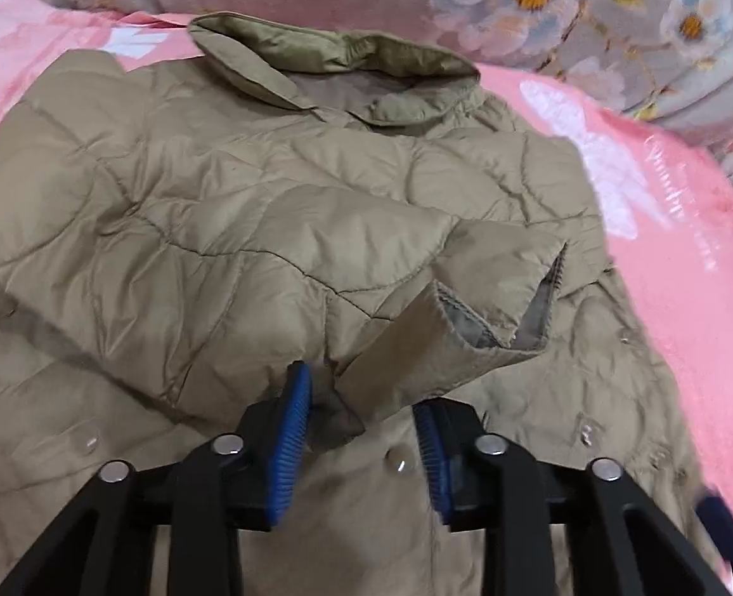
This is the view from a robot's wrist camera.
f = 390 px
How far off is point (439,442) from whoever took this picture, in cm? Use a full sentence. Point (439,442) appears at a camera distance of 8.5 cm.
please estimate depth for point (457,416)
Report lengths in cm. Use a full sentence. Point (457,416) is at a depth of 9.4 cm.
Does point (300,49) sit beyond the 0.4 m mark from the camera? no
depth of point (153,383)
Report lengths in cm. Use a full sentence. The camera is separated from point (153,383) by 16.2 cm.
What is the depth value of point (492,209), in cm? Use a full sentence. In camera coordinates, point (492,209) has a depth of 27.8 cm.
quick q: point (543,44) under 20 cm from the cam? no
